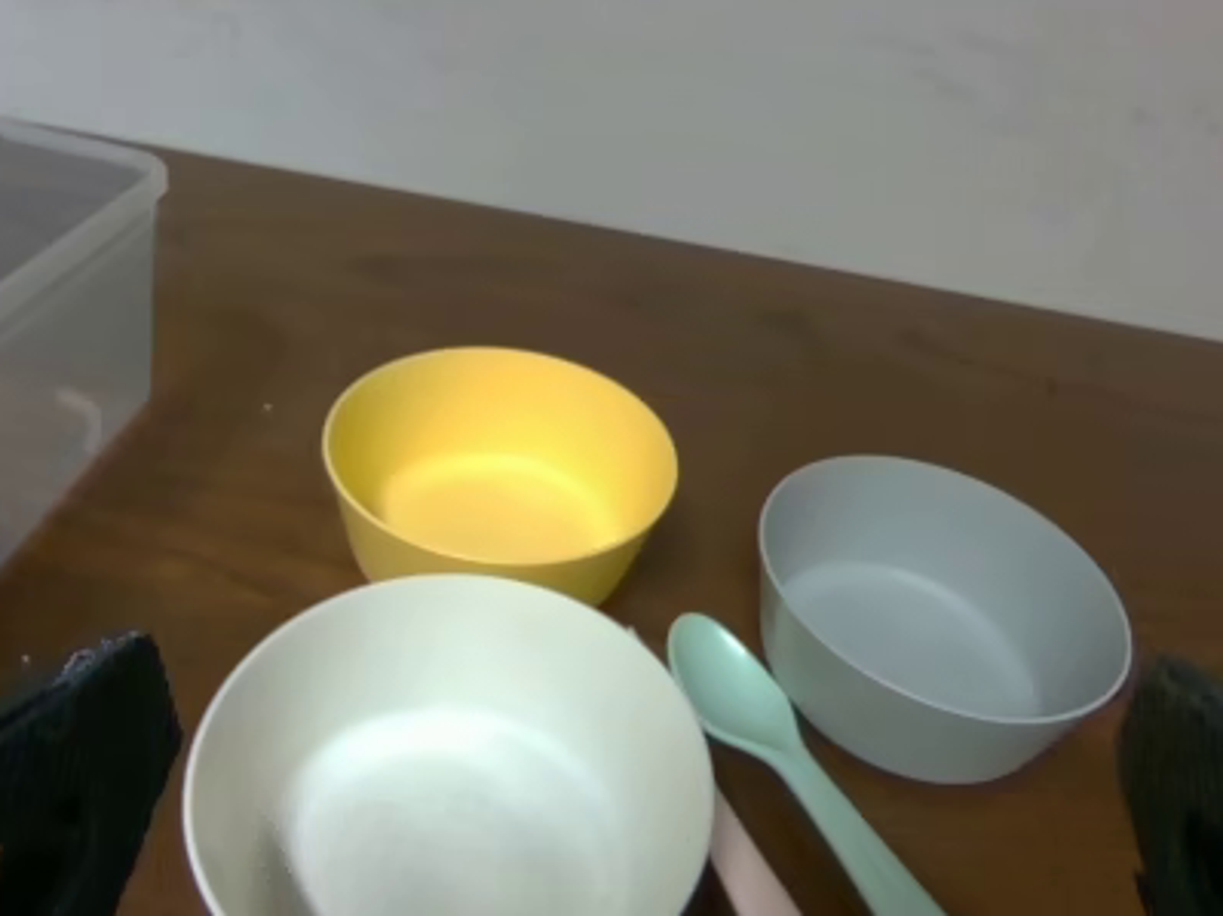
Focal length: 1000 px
[request] Relative position in the image: is the spoon near (x=740, y=700) right or left of the yellow bowl near (x=501, y=458)?
[reply] right
[request] The white bowl near (x=942, y=611) is the target. Which way does the yellow bowl near (x=501, y=458) have to move in the image to reach it, right or left?
[reply] right
[request] For grasp planning: is the width of the white bowl near (x=942, y=611) more than 6 cm? Yes or no?
[reply] yes
[request] With respect to the picture, does the white bowl near (x=942, y=611) head down or up to reach the yellow bowl near (x=501, y=458)?
[reply] up
[request] Picture-wise, does getting the yellow bowl near (x=501, y=458) to the spoon near (x=740, y=700) require moving it down or up?
[reply] down
